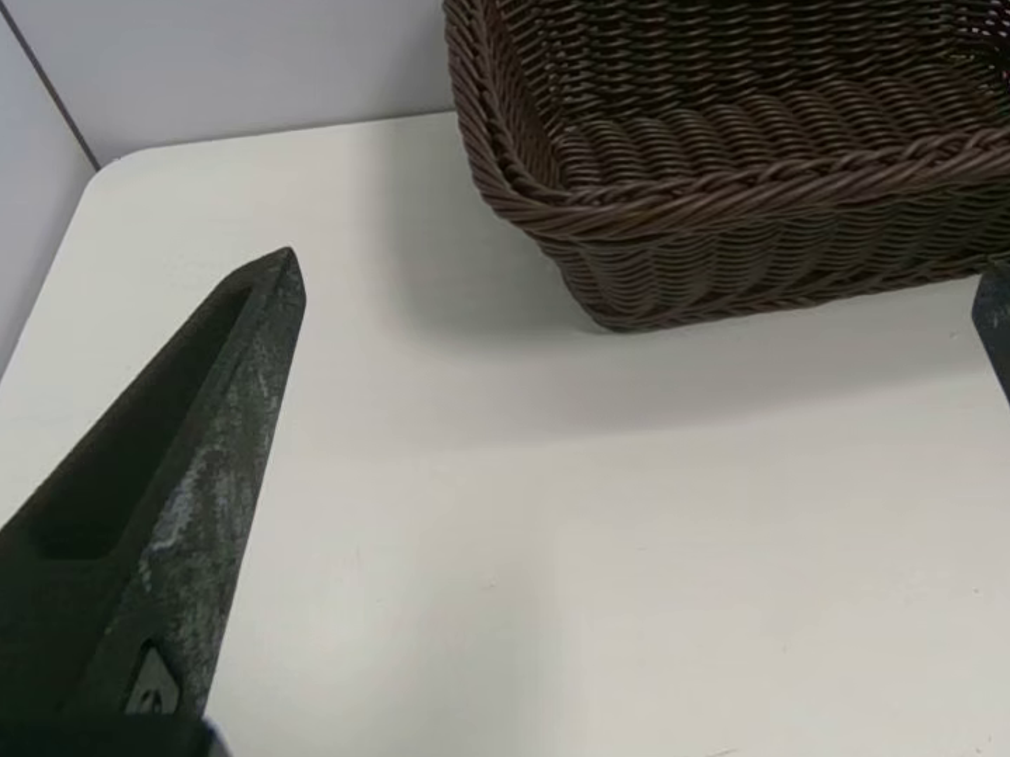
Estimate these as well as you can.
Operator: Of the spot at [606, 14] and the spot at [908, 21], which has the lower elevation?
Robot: the spot at [908, 21]
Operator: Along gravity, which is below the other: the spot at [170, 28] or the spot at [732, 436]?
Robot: the spot at [732, 436]
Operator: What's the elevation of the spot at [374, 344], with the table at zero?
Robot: 0.0 centimetres
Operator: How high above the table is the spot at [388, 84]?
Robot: 2.2 centimetres
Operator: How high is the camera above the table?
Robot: 28.5 centimetres
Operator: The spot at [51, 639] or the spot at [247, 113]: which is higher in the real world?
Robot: the spot at [51, 639]
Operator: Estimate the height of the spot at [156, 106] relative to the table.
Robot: 2.8 centimetres
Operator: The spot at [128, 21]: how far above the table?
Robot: 7.6 centimetres
